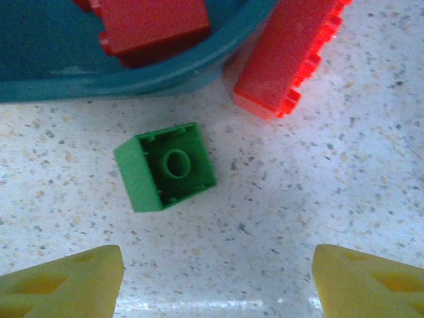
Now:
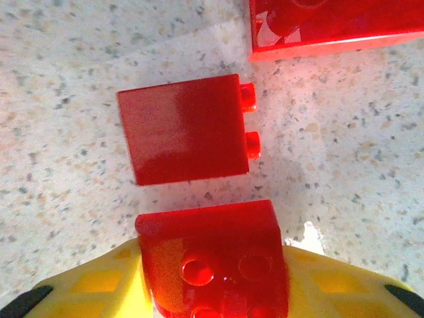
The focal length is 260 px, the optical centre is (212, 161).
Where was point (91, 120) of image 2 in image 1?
[416, 103]
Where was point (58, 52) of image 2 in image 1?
[410, 47]
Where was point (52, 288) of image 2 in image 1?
on the gripper
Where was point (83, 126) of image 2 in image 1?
[407, 105]
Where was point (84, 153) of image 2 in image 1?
[399, 127]
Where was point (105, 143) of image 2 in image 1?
[420, 123]
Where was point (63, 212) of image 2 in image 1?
[359, 172]
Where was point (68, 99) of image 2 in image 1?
[403, 83]
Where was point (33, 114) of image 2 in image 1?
[369, 87]
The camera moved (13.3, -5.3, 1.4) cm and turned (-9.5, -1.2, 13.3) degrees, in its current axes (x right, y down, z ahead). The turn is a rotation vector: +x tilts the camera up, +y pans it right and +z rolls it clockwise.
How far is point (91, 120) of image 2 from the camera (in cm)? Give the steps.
In image 1: (416, 103)
Lens distortion: small
With the camera's turn undone = (416, 103) rotated by (9.5, 1.2, -13.3) degrees = (414, 3)
Disparity in x = 414 - 91 = 323 px
Pixels from centre = 414 - 212 = 202 px
Depth = (focal length * move right - pixels from centre * move ahead) / disparity = (260 * 13.3 - 202 * 1.4) / 323 = (3458 - 282.8) / 323 = 3175.2 / 323 = 9.8 cm
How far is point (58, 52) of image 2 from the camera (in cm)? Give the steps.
In image 1: (410, 47)
Lens distortion: small
With the camera's turn undone = (410, 47) rotated by (9.5, 1.2, -13.3) degrees = (400, -62)
Disparity in x = 400 - 58 = 342 px
Pixels from centre = 400 - 212 = 188 px
Depth = (focal length * move right - pixels from centre * move ahead) / disparity = (260 * 13.3 - 188 * 1.4) / 342 = (3458 - 263.2) / 342 = 3194.8 / 342 = 9.3 cm
